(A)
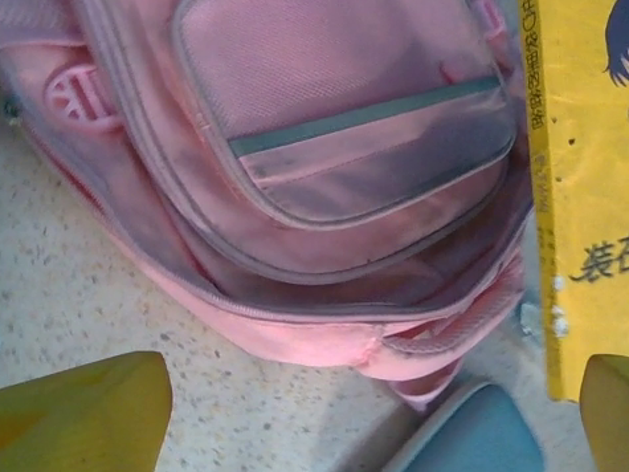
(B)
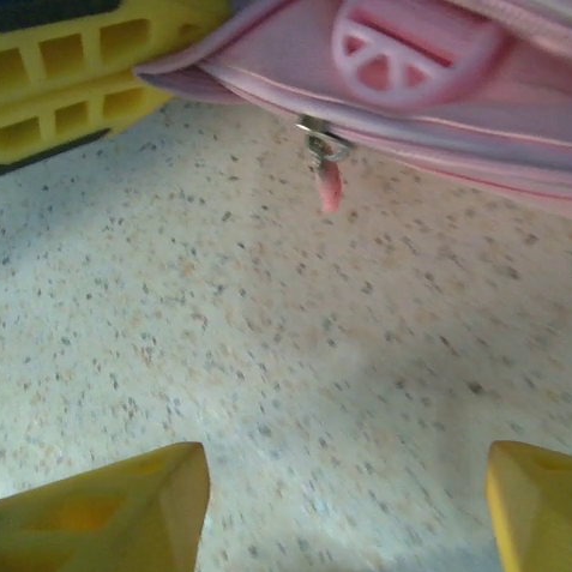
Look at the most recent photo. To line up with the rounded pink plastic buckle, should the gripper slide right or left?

Right.

